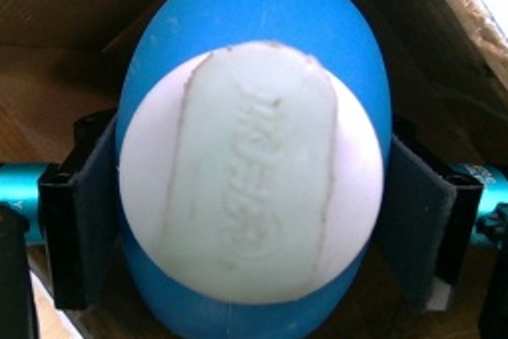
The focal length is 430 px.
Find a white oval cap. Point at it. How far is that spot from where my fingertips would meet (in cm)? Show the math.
Where the fingertips would meet: at (240, 155), depth ≈ 11.2 cm
White oval cap: at (252, 162), depth ≈ 6.7 cm
Forward = object depth - fingertip depth = 6.7 - 11.2 = -4.5 cm
Right of the fingertips ≈ -0.3 cm
Down from the fingertips ≈ -0.2 cm
Straight-line distance = √(forward² + right² + down²) = √((-4.5)² + (-0.3)² + (-0.2)²) = 4.5 cm
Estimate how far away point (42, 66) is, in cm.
14.6
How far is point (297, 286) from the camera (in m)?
0.07
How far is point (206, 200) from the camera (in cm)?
6.9
